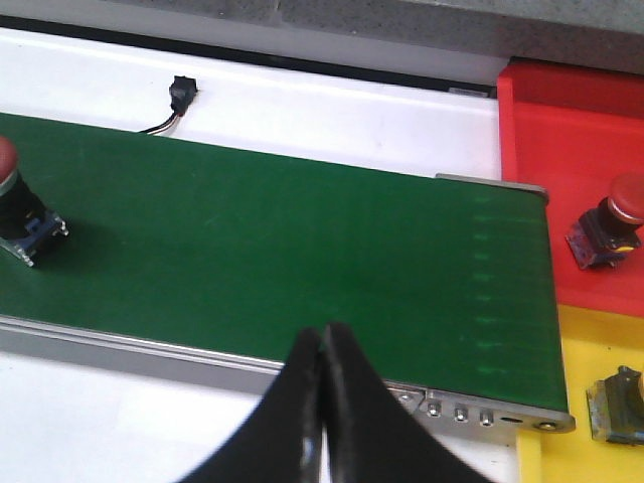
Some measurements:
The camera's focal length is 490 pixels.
Input: gap between jaw tips and the red button @ (x=627, y=186)?
Output: 31.0 cm
Input: How far apart are the fingertips and the yellow tray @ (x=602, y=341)?
Output: 31.2 cm
